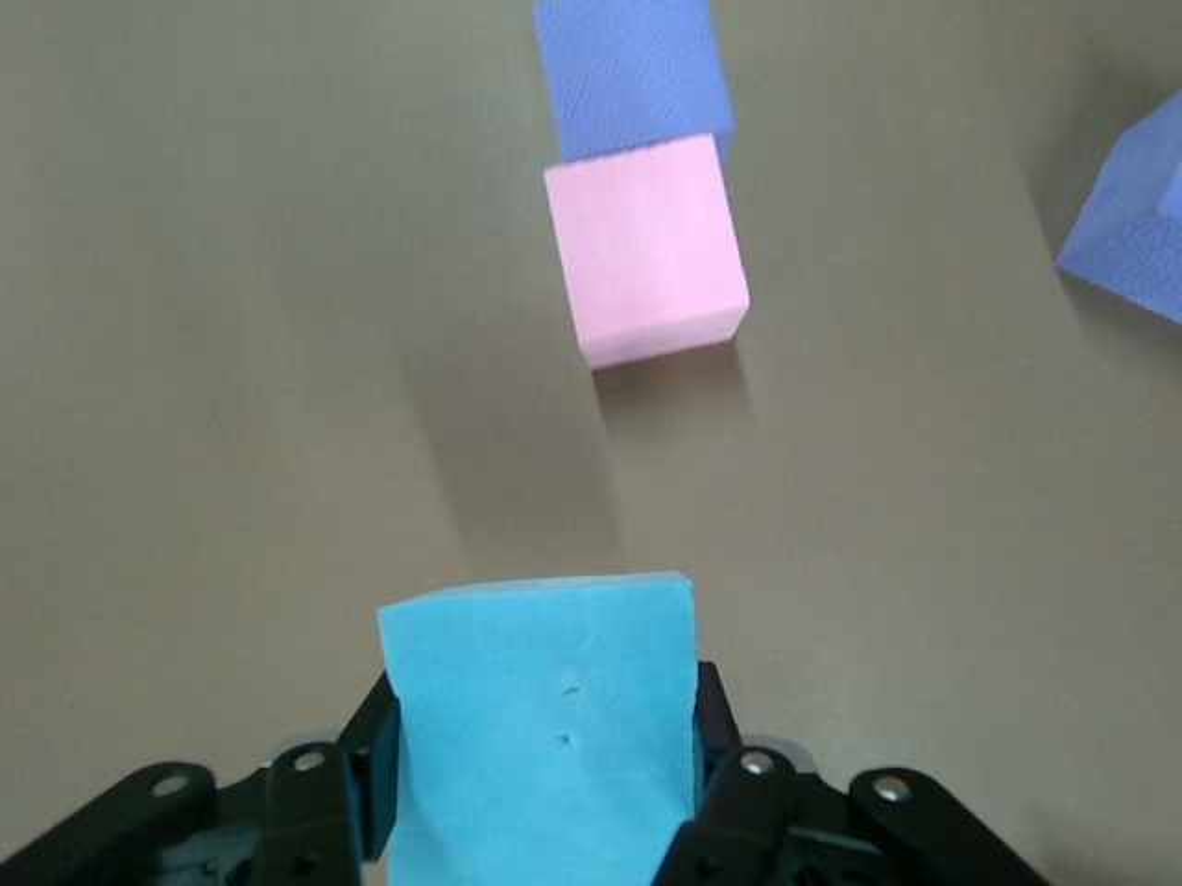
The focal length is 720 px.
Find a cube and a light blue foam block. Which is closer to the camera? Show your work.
Cube: at (641, 216), depth ≈ 24.2 cm
Light blue foam block: at (547, 691), depth ≈ 13.5 cm
Compare the depths: 13.5 < 24.2
Closer: light blue foam block
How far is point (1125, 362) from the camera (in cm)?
28.5
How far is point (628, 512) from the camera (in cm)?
29.9
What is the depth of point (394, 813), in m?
0.136
